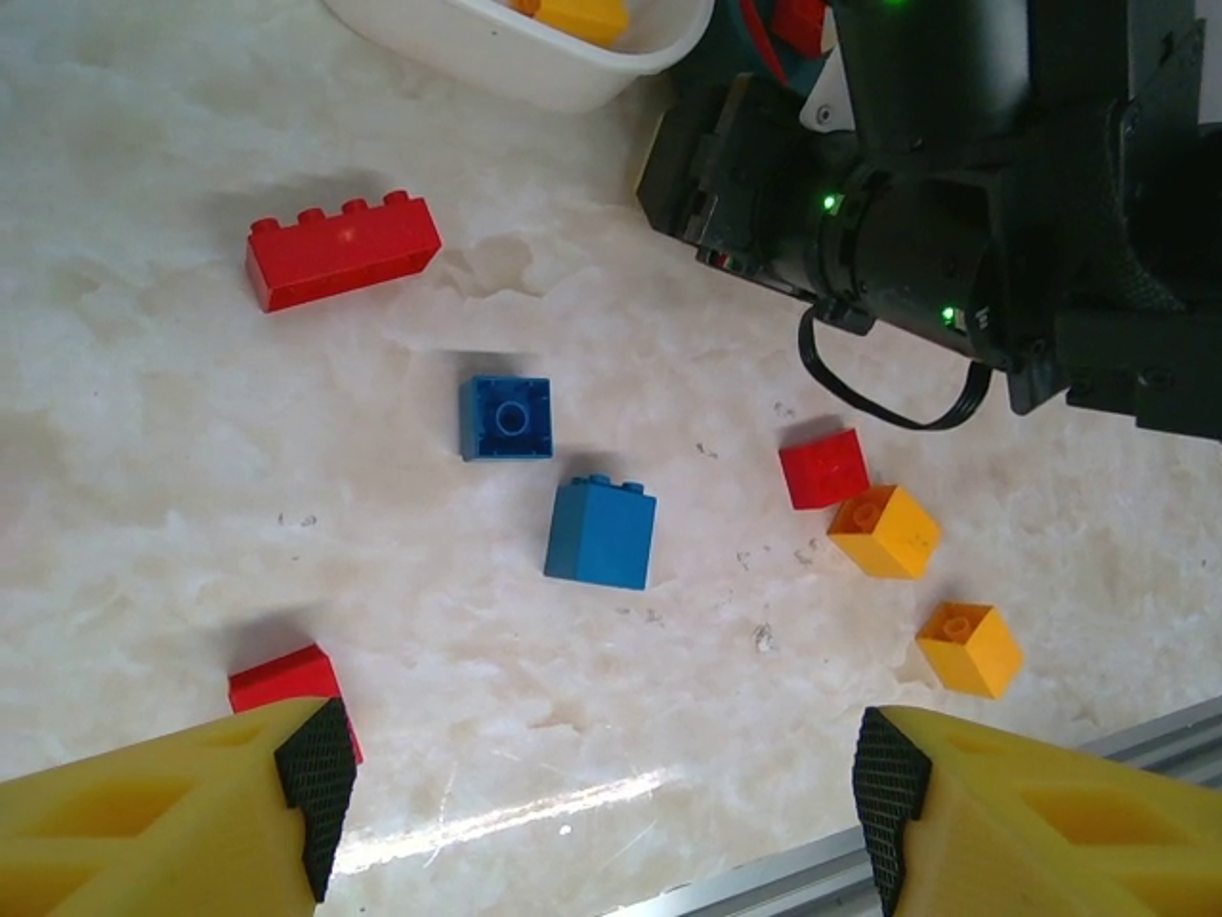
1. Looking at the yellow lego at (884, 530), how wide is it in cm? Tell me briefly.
Just about 4.8cm.
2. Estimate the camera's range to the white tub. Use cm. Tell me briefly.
Approximately 27.6cm.
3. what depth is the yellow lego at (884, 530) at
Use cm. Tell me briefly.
Maybe 36.5cm.
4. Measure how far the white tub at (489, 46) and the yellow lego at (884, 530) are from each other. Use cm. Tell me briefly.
approx 27.4cm
